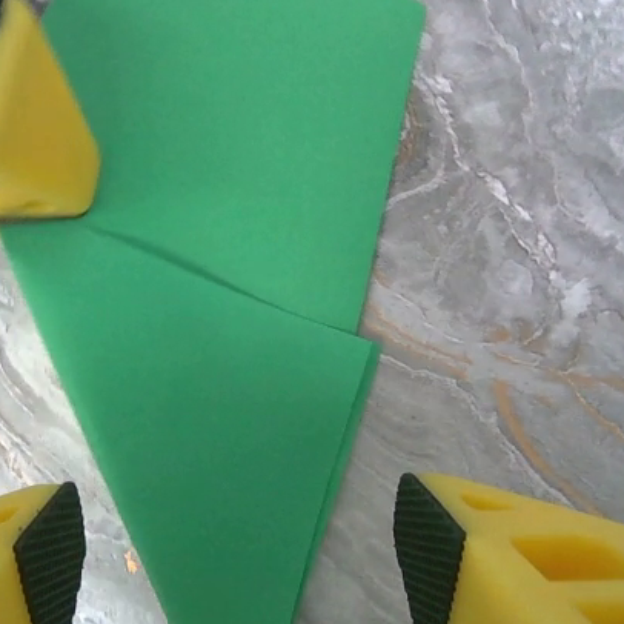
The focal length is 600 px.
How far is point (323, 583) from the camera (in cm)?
12.9
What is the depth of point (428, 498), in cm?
8.0
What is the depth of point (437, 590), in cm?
7.8
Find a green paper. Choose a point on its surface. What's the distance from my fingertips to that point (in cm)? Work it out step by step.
Where the fingertips would meet: at (237, 507), depth ≈ 9.3 cm
Green paper: at (240, 73), depth ≈ 16.0 cm
Ahead = object depth − fingertip depth = 16.0 − 9.3 = 6.7 cm
Right of the fingertips ≈ 0.1 cm
Down from the fingertips ≈ -9.1 cm
Straight-line distance = √(ahead² + right² + down²) = √(6.7² + 0.1² + (-9.1)²) = 11.3 cm
